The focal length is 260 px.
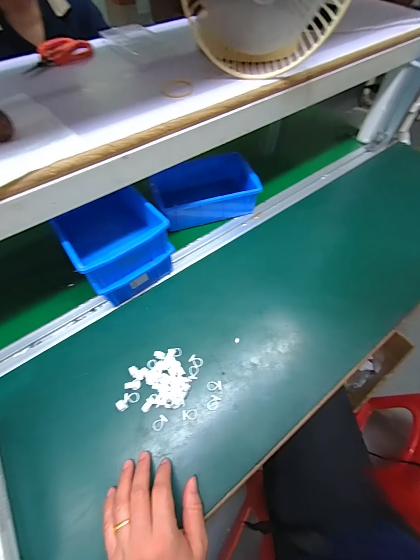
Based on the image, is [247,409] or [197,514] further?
[247,409]

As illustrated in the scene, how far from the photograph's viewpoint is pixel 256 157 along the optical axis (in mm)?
886

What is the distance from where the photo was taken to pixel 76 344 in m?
0.409

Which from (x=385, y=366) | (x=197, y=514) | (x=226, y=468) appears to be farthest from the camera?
(x=385, y=366)

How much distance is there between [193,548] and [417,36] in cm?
85.4

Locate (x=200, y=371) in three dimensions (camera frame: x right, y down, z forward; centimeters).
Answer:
(-1.3, 13.0, 36.5)

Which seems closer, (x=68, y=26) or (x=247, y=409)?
(x=247, y=409)

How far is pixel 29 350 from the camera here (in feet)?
1.278

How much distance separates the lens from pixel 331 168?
0.621 metres

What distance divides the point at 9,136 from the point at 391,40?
616 mm

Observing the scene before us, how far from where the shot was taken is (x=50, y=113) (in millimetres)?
305

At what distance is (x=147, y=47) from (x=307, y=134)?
58.1 cm

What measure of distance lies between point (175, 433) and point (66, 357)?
21.0 centimetres

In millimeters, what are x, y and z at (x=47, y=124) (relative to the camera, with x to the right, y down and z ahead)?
(-185, -177, 293)

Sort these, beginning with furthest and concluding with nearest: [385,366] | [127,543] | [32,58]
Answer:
1. [385,366]
2. [32,58]
3. [127,543]

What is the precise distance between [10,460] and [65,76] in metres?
0.529

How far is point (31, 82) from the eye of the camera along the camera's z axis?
13.65 inches

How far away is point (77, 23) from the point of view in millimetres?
689

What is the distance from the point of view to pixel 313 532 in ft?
1.191

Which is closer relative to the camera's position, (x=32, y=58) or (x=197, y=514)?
(x=197, y=514)

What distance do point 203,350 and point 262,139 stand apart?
76.4 cm

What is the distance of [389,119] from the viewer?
1.995 feet

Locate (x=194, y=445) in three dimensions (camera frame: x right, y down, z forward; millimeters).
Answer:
(-20, 210, 327)
